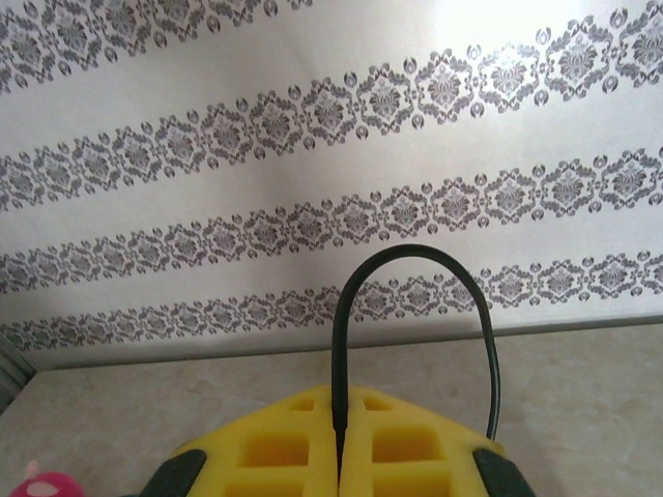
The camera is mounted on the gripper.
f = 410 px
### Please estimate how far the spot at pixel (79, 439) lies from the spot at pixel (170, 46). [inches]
21.9

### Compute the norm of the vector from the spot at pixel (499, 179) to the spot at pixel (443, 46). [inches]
6.1

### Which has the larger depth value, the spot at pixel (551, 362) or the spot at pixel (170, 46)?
spot at pixel (551, 362)

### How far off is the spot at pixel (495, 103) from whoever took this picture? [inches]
15.8

